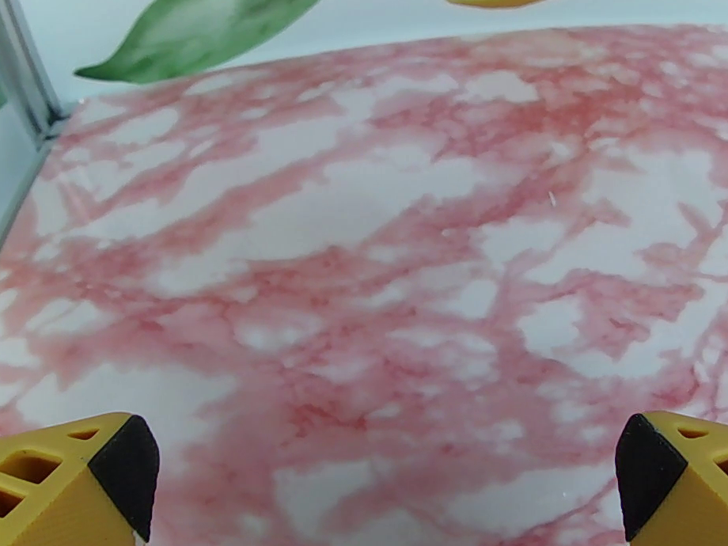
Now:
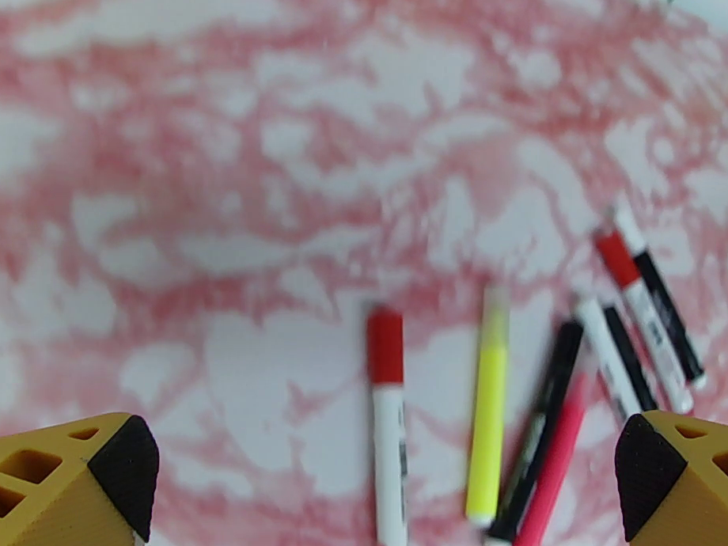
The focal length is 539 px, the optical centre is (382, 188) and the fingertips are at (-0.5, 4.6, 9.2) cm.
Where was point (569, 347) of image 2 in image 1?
out of view
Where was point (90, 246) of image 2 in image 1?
[314, 536]
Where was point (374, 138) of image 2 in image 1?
[656, 289]
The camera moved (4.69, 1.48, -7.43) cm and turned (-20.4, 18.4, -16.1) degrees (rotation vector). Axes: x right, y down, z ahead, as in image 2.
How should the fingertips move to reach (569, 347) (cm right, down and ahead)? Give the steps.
Same point in image 1: out of view, so can't triangulate
Depth by eye ~ 28.7 cm
Right of the camera ~ 10.8 cm
Down from the camera ~ 9.2 cm
Offset = (right, down, depth) - fingertips = (10.8, 9.2, 28.7) - (-0.5, 4.6, 9.2) = (11.3, 4.6, 19.5) cm
If I closed now, would that point be between the fingertips? no
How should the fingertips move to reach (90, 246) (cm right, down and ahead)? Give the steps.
Same point in image 1: (314, 536)
Lens distortion: too large to triangulate
Depth by eye ~ 23.6 cm
Right of the camera ~ -14.6 cm
Down from the camera ~ 2.9 cm
Offset = (right, down, depth) - fingertips = (-14.6, 2.9, 23.6) - (-0.5, 4.6, 9.2) = (-14.1, -1.7, 14.4) cm
If I closed now, would that point be between the fingertips? no
